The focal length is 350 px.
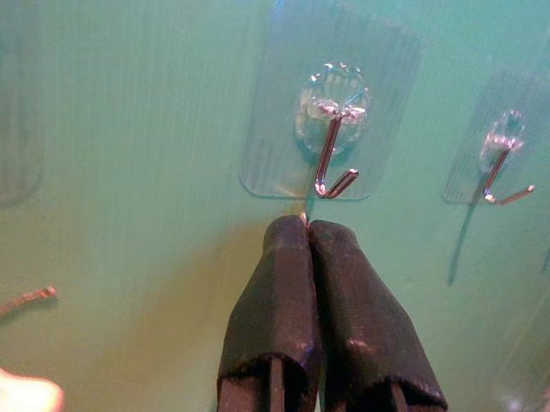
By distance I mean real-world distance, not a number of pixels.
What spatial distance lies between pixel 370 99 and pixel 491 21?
5.2 centimetres

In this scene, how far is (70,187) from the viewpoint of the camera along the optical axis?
0.265 feet

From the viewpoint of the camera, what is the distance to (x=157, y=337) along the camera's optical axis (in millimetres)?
112

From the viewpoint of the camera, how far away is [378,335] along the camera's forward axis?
59mm

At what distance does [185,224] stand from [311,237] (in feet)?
0.120

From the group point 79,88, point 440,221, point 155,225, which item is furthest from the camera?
point 440,221

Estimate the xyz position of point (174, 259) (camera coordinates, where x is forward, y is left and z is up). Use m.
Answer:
(0.101, 0.030, -0.015)

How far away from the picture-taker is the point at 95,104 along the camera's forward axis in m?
0.075

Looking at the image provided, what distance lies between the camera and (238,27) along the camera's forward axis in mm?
81

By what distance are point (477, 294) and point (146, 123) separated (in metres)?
0.198

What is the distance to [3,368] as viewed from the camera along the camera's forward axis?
0.095 meters

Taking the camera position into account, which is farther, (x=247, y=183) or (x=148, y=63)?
(x=247, y=183)

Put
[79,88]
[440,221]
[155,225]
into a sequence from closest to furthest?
[79,88], [155,225], [440,221]

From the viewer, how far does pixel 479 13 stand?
0.110m

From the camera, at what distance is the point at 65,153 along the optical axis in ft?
0.252

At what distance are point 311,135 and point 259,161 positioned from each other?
17 millimetres

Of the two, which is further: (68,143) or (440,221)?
(440,221)

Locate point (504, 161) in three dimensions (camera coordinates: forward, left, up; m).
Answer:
(0.153, -0.101, 0.021)

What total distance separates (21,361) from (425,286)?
160mm

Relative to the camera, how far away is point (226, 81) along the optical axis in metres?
0.085

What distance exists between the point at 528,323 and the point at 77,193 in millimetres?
305

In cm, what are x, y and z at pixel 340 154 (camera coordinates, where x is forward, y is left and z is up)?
(10.9, -2.0, 1.7)
